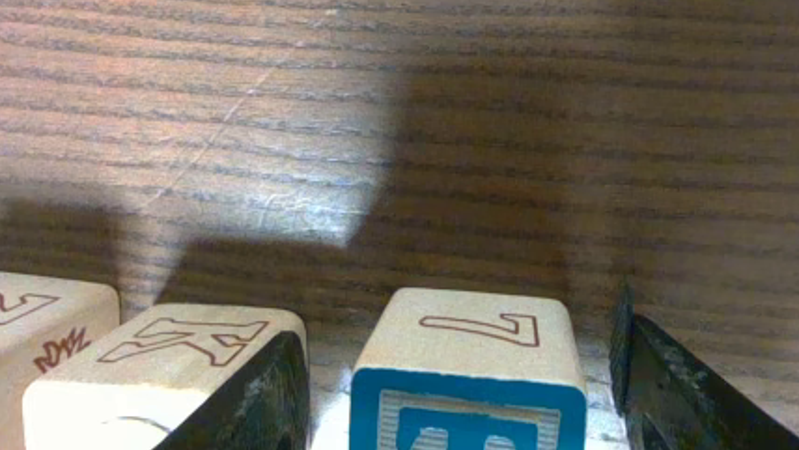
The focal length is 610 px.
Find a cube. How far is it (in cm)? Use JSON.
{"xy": [469, 402], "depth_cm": 7.4}
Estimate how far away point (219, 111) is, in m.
0.104
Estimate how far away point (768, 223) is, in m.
0.096
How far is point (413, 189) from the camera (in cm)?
10.2
